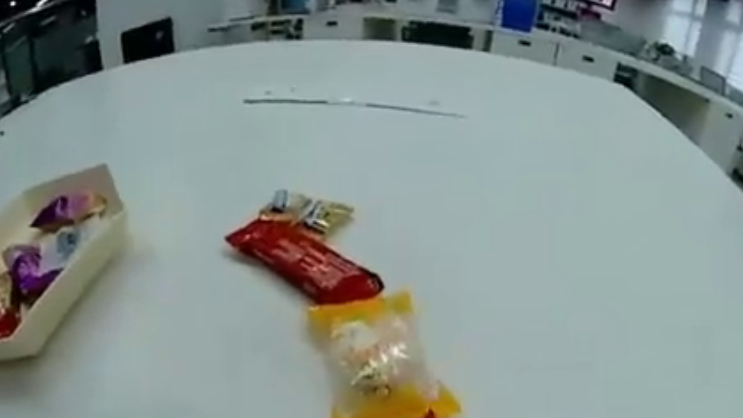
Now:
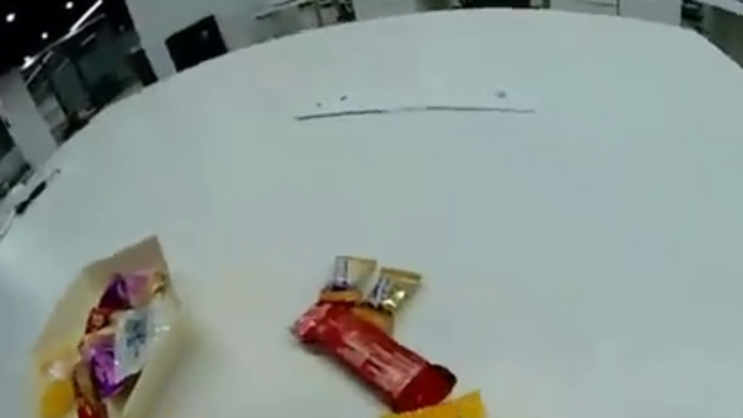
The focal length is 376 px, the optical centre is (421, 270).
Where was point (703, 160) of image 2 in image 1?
[612, 165]
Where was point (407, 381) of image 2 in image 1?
[339, 278]
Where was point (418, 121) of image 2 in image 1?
[359, 113]
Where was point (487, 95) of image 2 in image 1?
[426, 102]
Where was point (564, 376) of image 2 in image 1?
[486, 290]
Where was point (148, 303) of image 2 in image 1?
[85, 220]
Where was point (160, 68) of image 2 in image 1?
[109, 60]
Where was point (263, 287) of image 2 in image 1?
[203, 214]
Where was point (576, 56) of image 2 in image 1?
[507, 86]
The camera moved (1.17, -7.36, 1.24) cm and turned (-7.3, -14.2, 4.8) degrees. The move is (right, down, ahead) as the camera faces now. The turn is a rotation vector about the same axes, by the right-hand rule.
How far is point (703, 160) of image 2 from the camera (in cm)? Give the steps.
In image 1: (612, 165)
Lens distortion: too large to triangulate
Estimated depth ≈ 27.3 cm
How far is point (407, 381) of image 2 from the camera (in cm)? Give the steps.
In image 1: (339, 278)
Lens distortion: small
Without the rotation = (339, 278) rotated by (7.3, 14.2, -4.8) degrees = (432, 233)
Parallax in y = 233 − 381 = -148 px
Pixels from centre = 233 − 270 = -37 px
Depth = (focal length × move down − pixels from centre × move ahead) ÷ parallax = (376 × (-7.36) − (-37) × 1.24) ÷ (-148) = (-2767.36 − (-45.88)) ÷ (-148) = -2721.48 ÷ (-148) = 18.4 cm
